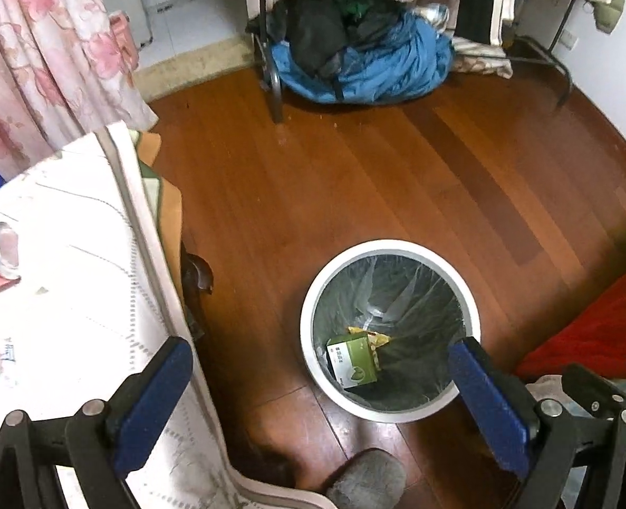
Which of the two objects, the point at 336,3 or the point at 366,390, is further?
the point at 336,3

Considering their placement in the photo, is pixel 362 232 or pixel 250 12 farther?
pixel 250 12

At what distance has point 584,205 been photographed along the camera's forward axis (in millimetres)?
822

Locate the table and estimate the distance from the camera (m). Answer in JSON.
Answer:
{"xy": [69, 289], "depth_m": 0.246}

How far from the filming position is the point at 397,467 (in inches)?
20.11

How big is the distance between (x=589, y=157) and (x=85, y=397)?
1.60 meters

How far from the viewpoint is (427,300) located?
0.50 meters

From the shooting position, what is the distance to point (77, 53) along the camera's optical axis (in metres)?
0.60

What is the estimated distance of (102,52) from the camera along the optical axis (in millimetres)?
642

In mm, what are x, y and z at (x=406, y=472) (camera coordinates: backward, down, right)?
(-539, 453, 189)

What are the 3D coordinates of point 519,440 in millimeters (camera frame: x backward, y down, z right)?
(-58, 46, 50)

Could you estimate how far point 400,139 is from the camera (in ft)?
2.97

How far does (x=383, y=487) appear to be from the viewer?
0.47m

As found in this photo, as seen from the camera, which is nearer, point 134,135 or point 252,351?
point 134,135

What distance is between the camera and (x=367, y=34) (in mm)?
724

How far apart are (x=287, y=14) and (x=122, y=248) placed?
3.108 ft

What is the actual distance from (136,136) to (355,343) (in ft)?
1.60

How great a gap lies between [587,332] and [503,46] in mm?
1486
